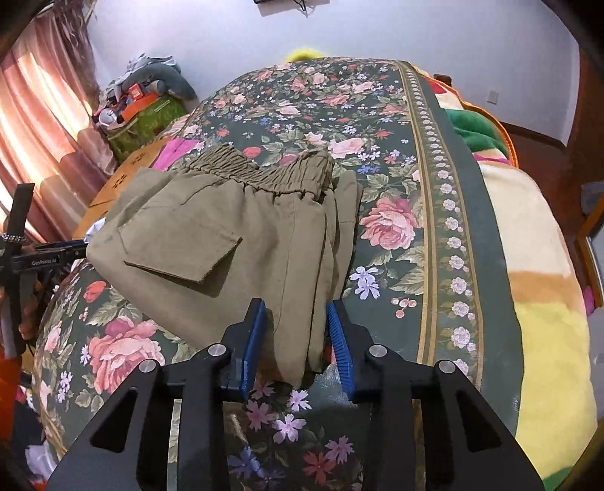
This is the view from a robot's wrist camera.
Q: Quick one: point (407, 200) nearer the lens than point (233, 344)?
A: no
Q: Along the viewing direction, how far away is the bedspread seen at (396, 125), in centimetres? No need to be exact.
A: 27 cm
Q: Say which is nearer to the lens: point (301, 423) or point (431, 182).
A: point (301, 423)
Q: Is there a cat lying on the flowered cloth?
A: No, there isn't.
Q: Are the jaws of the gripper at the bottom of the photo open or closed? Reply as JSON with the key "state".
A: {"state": "open"}
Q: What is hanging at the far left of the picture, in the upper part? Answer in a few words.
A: A pinkish curtain
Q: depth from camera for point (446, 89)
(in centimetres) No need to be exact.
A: 31 cm
